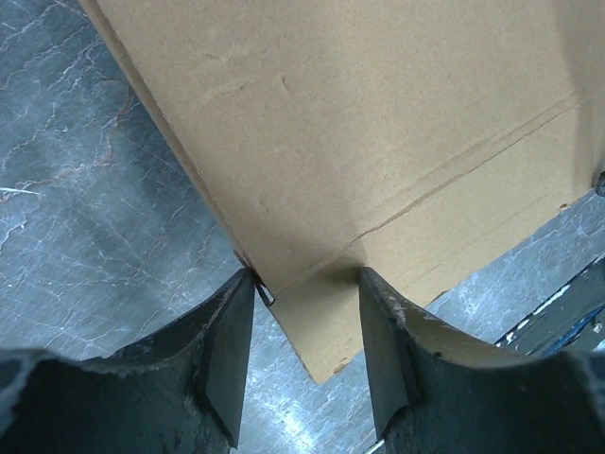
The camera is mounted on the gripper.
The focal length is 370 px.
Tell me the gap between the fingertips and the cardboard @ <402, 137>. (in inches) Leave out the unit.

2.6

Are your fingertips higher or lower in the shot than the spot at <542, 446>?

higher

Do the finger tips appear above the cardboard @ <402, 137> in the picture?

no

